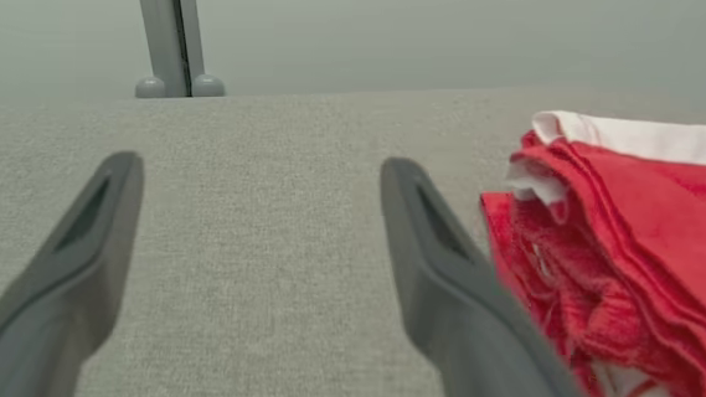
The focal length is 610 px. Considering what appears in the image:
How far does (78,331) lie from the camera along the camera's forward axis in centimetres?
7.5

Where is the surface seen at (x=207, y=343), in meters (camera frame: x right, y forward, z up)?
(-0.058, 0.242, -0.057)

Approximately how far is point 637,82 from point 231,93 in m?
0.478

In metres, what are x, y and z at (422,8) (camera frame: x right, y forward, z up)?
(0.076, 0.678, 0.213)

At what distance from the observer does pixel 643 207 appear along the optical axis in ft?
0.714

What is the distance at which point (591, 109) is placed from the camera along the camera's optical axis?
424mm

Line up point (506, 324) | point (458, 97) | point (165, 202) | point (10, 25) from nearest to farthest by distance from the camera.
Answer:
1. point (506, 324)
2. point (165, 202)
3. point (458, 97)
4. point (10, 25)

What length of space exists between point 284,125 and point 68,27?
0.420 metres

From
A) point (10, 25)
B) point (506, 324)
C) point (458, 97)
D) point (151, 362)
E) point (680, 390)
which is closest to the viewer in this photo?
point (506, 324)

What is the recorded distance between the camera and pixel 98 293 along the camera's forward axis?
0.079 meters

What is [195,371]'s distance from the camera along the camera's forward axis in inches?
9.10

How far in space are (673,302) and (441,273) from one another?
5.05 inches

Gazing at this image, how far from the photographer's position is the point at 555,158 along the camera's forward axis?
0.772ft

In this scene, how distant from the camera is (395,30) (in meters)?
0.692

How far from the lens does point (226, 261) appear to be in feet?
0.916

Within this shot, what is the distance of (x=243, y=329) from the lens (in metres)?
0.249

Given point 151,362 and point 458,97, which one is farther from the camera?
point 458,97

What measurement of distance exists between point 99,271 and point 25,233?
0.806 feet

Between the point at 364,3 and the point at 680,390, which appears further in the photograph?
the point at 364,3

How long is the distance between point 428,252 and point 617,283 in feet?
0.423

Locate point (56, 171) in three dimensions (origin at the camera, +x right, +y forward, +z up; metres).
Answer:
(-0.171, 0.334, 0.015)

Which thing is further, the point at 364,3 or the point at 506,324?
the point at 364,3

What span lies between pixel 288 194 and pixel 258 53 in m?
0.420
